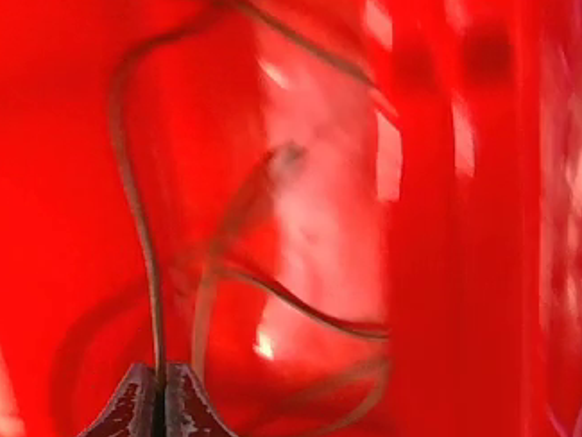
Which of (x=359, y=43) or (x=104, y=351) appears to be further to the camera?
(x=104, y=351)

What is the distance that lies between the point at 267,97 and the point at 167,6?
3.6 centimetres

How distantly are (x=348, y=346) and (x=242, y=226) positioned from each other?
47 mm

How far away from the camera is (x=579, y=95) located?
0.16m

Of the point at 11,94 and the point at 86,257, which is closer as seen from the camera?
the point at 11,94

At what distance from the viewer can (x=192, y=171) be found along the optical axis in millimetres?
208

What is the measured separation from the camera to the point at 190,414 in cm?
10.7

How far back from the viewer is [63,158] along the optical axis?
7.18 inches

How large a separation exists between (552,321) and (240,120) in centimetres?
9.4

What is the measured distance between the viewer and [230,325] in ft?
0.73

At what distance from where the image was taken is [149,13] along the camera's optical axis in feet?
0.63

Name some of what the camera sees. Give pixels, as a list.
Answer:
- thin dark cable (122, 176)

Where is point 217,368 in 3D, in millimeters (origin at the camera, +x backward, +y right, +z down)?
(-231, -25, 50)

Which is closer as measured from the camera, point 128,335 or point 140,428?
point 140,428

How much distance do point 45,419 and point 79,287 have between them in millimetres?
38

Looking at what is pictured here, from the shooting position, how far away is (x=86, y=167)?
190 mm

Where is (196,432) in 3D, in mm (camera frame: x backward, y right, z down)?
(-99, -14, 31)

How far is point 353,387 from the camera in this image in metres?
0.21
